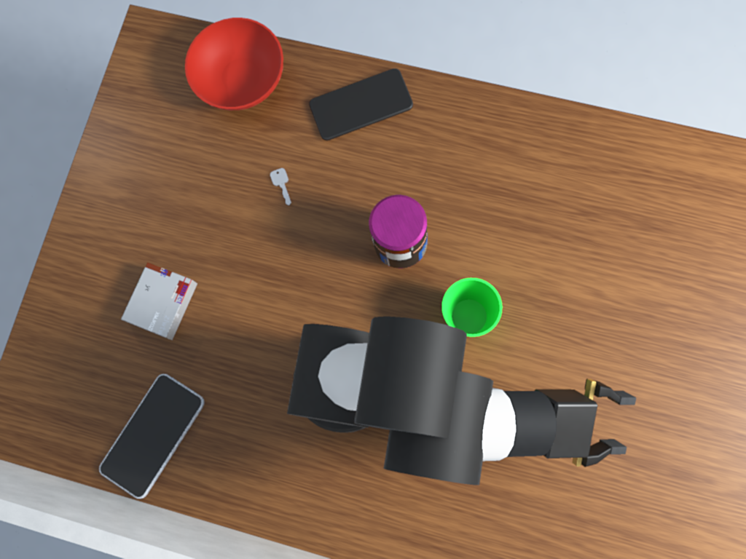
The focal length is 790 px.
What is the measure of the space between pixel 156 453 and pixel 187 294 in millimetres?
219

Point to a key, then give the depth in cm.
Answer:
(280, 182), 113.6 cm

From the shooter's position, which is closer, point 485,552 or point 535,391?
point 535,391

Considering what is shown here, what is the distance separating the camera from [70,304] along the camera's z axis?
1123 mm

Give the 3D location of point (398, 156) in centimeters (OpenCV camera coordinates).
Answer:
(3.6, -17.7, 113.5)

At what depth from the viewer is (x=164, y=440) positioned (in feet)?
3.492

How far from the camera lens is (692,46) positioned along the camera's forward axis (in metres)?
1.890

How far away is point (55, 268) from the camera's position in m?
1.136

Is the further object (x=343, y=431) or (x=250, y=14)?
(x=250, y=14)

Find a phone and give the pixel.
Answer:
[360, 104]

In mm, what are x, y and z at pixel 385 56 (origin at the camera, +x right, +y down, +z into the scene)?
(30, -550, 1940)

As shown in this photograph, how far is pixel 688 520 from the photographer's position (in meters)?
1.005

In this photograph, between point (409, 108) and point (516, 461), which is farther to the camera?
point (409, 108)

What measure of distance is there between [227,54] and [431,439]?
69.4 centimetres

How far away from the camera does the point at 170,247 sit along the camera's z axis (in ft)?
3.708

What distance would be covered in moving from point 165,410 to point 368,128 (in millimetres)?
490

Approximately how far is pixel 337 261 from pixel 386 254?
0.102 meters

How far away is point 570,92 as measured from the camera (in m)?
1.887

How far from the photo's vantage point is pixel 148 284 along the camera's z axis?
109.2 centimetres
